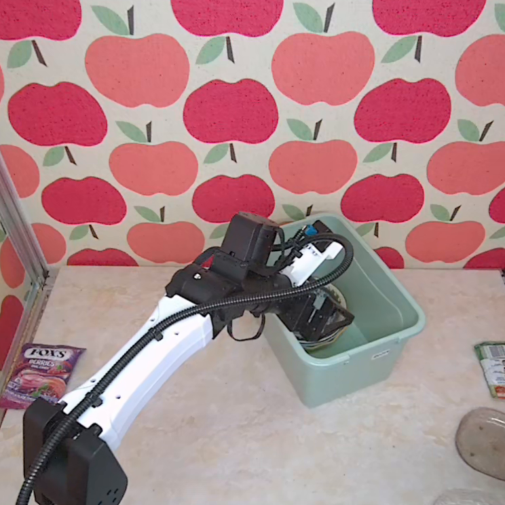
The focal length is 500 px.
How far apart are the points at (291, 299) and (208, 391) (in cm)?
40.6
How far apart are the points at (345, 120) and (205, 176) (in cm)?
31.3
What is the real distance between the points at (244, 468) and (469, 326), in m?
0.610
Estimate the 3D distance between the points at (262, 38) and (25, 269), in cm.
77.6
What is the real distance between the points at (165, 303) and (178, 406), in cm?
47.8
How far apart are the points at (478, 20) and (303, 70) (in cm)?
30.8
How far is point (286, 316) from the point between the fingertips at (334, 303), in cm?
10.3
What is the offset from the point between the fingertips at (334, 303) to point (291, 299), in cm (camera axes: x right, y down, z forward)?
-7.3, -0.2, -8.1
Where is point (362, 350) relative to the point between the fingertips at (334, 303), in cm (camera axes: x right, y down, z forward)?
6.3, 7.9, 8.8
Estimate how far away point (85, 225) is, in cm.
116.9
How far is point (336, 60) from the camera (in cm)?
90.7
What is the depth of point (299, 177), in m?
1.085
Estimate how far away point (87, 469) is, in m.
0.454
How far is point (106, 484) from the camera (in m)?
0.489
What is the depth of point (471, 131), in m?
1.003
